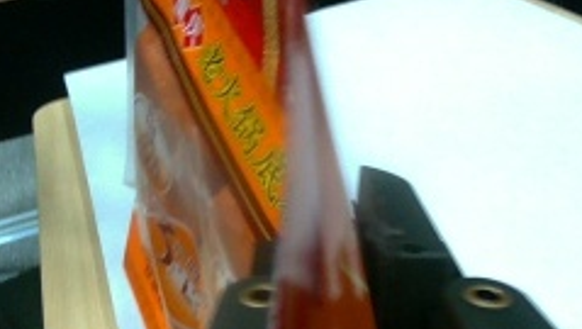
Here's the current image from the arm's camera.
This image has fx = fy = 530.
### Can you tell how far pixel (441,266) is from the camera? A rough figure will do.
approx. 8 cm

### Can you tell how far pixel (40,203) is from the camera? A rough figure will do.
approx. 41 cm

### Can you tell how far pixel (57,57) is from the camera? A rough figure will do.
approx. 133 cm

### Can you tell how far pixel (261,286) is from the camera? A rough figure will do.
approx. 8 cm

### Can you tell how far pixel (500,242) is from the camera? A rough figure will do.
approx. 32 cm

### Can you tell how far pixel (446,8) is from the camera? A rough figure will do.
approx. 61 cm

